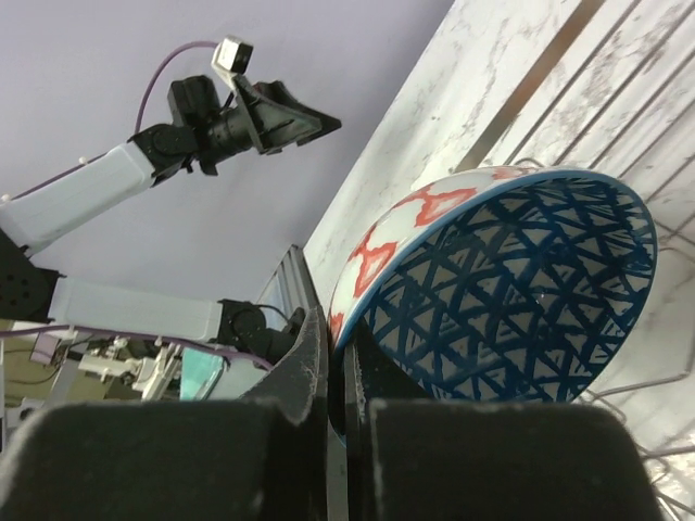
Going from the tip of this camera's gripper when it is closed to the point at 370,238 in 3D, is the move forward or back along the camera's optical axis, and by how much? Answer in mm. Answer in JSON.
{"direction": "back", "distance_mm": 19}

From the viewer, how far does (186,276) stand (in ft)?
2.938

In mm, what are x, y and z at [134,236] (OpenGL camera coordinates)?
(-414, 50, -827)

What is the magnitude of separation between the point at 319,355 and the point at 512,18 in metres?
0.583

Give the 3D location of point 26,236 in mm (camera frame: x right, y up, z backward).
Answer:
(-365, 29, -481)

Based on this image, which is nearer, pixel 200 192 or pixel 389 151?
pixel 389 151

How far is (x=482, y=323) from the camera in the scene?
0.185 m

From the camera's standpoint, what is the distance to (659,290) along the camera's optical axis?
26.8cm

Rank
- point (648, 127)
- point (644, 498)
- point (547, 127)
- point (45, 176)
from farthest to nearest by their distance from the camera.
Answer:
1. point (45, 176)
2. point (547, 127)
3. point (648, 127)
4. point (644, 498)

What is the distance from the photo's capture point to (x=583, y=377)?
6.89 inches

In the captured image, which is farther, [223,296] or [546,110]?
[223,296]

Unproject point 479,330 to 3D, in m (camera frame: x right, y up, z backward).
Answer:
(0.058, -0.030, -0.185)

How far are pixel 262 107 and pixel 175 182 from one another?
13.22 inches

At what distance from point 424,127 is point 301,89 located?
10.72 inches

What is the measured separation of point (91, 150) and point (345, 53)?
1.565ft

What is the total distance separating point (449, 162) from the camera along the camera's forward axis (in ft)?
1.726

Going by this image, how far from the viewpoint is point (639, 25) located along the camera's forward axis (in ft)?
1.188

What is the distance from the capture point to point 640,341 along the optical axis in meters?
0.265

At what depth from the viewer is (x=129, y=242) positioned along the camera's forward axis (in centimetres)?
83.0

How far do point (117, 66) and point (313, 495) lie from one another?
0.800 metres

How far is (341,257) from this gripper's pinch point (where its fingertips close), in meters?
0.535

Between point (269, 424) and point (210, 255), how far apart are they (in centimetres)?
89.2

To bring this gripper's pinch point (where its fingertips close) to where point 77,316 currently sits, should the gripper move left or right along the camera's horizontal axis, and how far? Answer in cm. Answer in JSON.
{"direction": "left", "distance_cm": 31.3}

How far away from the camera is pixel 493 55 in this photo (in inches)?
21.02

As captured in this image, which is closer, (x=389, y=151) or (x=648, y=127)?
(x=648, y=127)

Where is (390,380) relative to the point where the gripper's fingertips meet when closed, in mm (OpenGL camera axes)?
(11, -3, 64)

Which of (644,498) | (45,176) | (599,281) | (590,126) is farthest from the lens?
(45,176)
